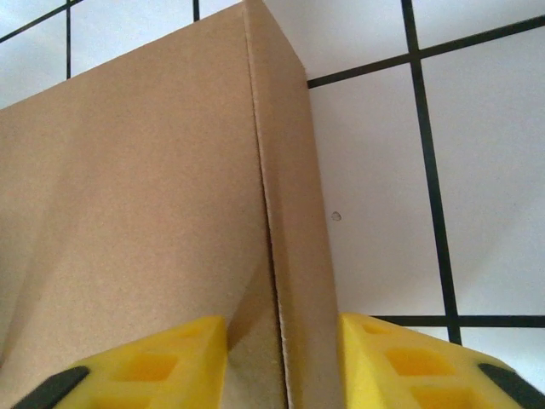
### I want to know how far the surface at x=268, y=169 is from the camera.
100 millimeters.

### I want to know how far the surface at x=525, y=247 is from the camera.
111 millimeters.

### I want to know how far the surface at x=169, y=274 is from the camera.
110 millimeters.

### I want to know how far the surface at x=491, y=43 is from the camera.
120 millimeters.

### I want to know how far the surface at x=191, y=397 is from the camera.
63 millimeters.

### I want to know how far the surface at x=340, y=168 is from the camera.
138 millimeters.

